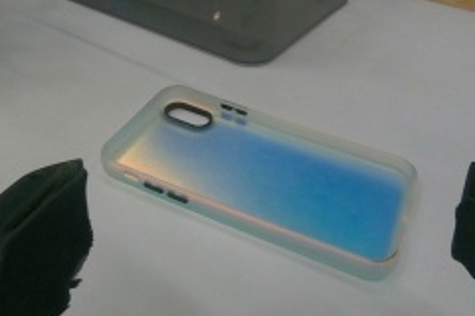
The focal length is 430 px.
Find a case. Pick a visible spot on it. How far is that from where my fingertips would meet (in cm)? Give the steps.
Where the fingertips would meet: at (260, 184), depth ≈ 11.2 cm
Case: at (305, 188), depth ≈ 21.1 cm
Forward = object depth - fingertip depth = 21.1 - 11.2 = 9.9 cm
Right of the fingertips ≈ 3.0 cm
Down from the fingertips ≈ 0.8 cm
Straight-line distance = √(forward² + right² + down²) = √(9.9² + 3.0² + 0.8²) = 10.4 cm
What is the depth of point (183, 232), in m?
0.191
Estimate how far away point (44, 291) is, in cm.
7.1
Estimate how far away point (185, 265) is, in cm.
17.9
